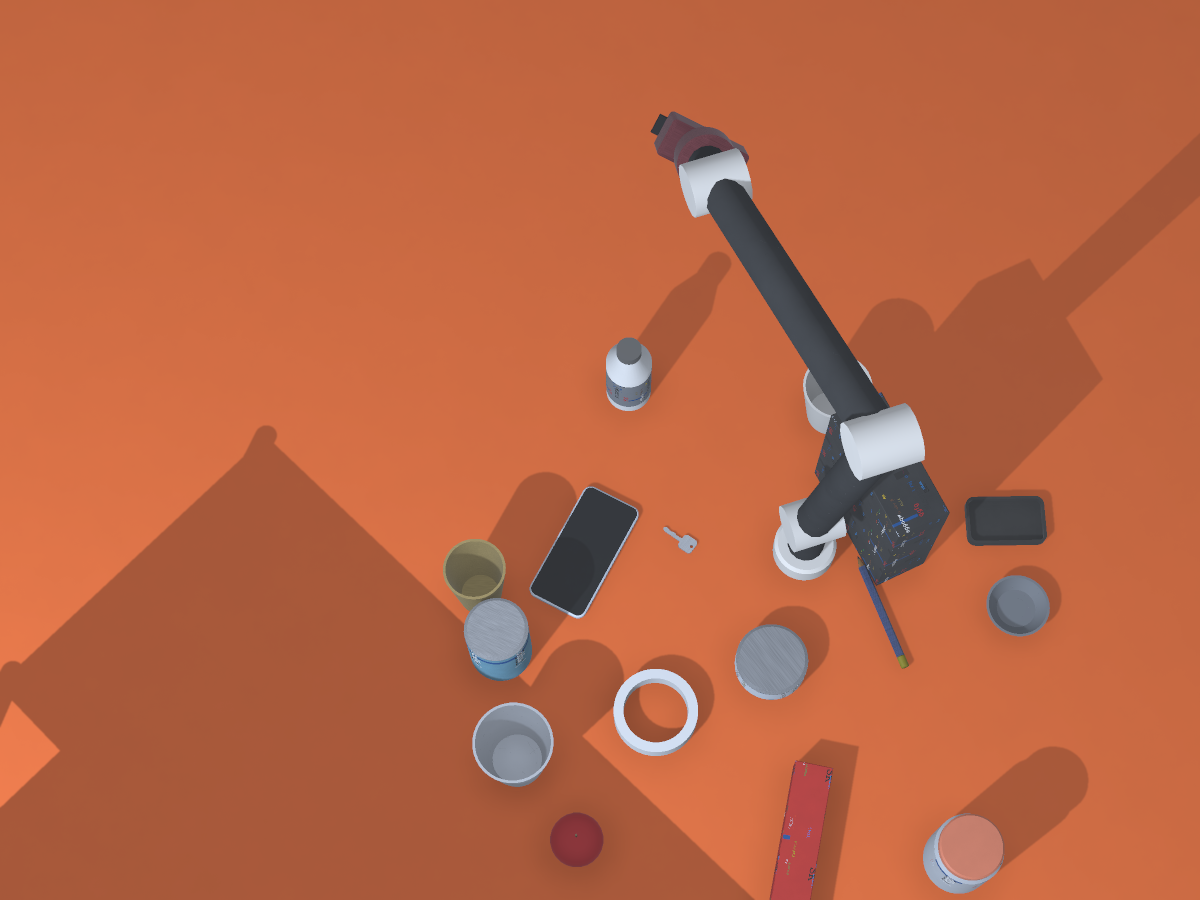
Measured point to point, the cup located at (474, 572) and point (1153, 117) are 1.08 m apart.
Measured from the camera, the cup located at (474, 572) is 2.35 m away.
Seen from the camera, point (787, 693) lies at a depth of 2.29 m.
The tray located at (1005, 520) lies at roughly 2.38 m from the camera.
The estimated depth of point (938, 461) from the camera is 2.41 m.
